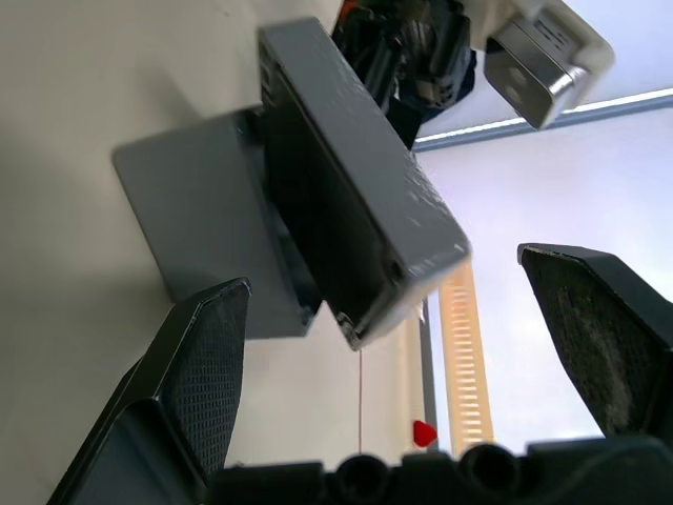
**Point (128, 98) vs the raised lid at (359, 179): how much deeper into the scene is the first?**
0.030 meters

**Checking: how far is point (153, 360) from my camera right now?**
0.066 meters

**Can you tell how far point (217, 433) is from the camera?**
0.074 meters

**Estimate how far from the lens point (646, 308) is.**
0.064 meters

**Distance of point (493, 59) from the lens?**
0.186 meters

